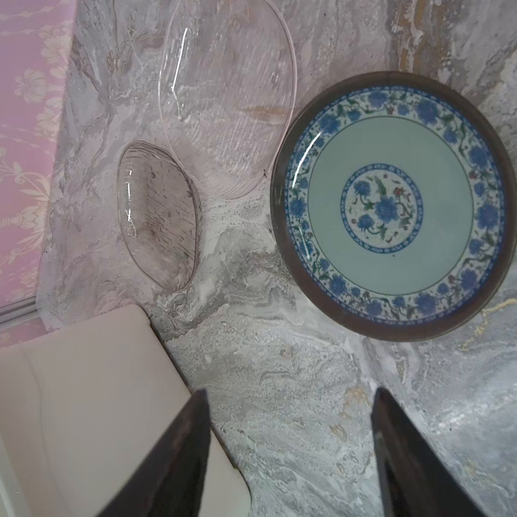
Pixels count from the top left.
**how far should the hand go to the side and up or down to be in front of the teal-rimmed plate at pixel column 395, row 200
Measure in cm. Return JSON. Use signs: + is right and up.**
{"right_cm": 6.8, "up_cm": 1.1}

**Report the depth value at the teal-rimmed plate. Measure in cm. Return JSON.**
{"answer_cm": 19.8}

